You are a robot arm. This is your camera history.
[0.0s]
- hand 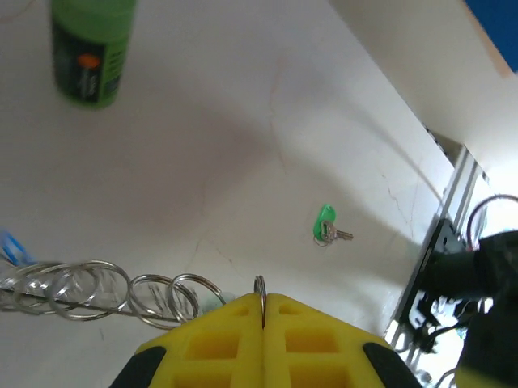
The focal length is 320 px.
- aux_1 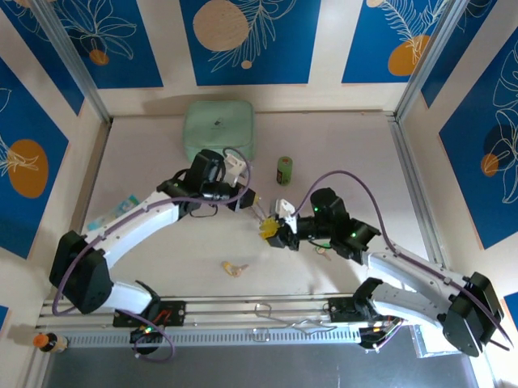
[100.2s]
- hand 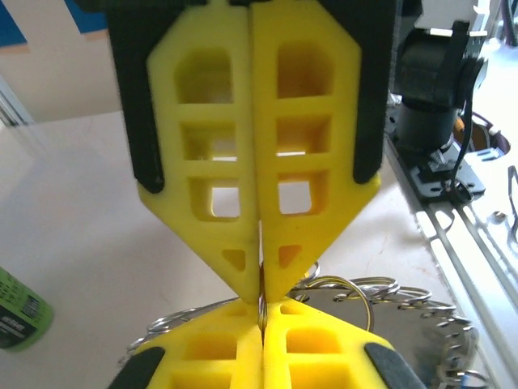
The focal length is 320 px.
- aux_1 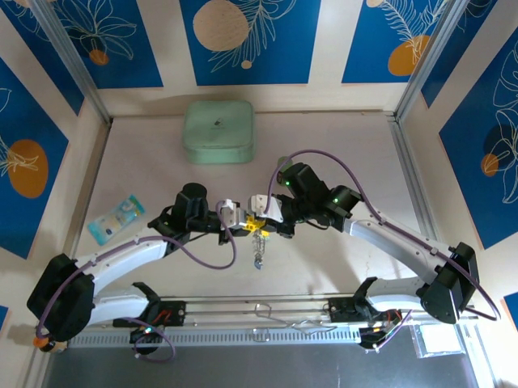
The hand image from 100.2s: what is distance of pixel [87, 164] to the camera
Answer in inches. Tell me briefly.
The z-distance from the camera to pixel [87, 164] is 19.9 inches.
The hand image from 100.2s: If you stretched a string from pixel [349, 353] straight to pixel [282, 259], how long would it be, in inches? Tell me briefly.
The distance of pixel [349, 353] from pixel [282, 259] is about 0.9 inches.
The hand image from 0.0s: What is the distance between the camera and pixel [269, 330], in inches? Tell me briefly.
Looking through the camera, pixel [269, 330] is about 2.8 inches away.
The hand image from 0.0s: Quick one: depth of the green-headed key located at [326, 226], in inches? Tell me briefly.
The depth of the green-headed key located at [326, 226] is 14.4 inches.
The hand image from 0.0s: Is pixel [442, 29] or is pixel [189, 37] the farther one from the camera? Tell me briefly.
Between pixel [442, 29] and pixel [189, 37], the one lying at greater depth is pixel [442, 29].
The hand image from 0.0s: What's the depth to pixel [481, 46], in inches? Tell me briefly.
The camera sees pixel [481, 46] at a depth of 20.4 inches.
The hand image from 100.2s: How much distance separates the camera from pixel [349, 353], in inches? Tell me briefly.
The estimated depth of pixel [349, 353] from the camera is 2.4 inches.
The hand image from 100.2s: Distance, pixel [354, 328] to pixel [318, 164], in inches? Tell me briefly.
Pixel [318, 164] lies at a distance from pixel [354, 328] of about 1.5 inches.
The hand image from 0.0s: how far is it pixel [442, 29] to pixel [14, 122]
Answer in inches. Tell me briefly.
The vector from pixel [442, 29] to pixel [14, 122] has a length of 24.4 inches.
